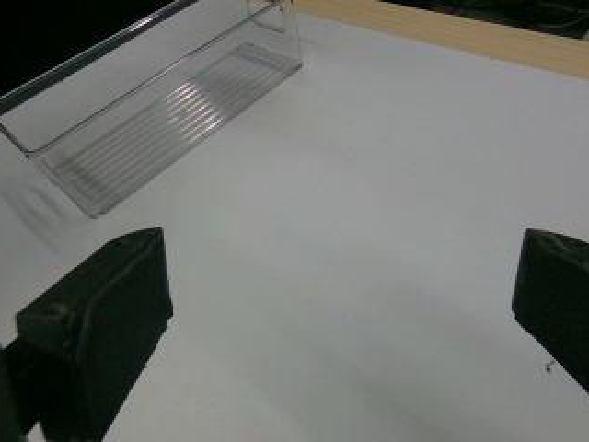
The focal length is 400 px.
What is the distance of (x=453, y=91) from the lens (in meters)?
0.341

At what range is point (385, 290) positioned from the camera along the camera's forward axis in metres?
0.239

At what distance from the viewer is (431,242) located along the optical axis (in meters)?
0.253

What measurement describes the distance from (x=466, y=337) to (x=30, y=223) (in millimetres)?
335

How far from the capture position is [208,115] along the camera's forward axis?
1.242 ft

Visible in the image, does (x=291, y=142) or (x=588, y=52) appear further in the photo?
(x=588, y=52)

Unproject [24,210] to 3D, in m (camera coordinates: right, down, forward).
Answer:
(-0.226, -0.008, 0.340)

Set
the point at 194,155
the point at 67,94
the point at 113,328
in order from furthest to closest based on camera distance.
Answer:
the point at 67,94 > the point at 194,155 > the point at 113,328

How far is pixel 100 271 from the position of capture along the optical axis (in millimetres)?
72

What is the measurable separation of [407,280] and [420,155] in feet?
0.359

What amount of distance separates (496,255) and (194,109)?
0.294m

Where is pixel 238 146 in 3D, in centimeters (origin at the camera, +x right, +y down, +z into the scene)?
(-4.8, -6.4, 34.4)

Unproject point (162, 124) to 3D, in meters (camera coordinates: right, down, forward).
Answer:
(-0.124, -0.091, 0.381)

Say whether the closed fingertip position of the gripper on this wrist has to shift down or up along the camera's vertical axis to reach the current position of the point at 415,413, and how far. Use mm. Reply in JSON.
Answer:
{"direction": "down", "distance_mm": 89}

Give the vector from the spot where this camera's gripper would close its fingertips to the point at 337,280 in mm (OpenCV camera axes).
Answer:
(15, 31, 136)

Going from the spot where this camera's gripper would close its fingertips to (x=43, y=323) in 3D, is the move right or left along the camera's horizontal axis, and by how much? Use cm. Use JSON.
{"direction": "left", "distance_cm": 4.8}

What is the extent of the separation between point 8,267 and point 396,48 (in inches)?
15.35

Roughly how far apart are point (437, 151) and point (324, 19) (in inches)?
9.83

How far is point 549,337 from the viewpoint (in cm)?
8.3

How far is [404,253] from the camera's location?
0.252 meters

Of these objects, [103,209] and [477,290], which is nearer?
[477,290]

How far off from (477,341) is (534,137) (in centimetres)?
17.1

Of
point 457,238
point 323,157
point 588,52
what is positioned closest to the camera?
point 457,238

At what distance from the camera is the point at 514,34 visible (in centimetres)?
41.3

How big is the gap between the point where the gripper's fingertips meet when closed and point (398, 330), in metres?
0.132

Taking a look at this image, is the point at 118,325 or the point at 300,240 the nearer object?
the point at 118,325

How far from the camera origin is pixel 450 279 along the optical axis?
0.235 metres
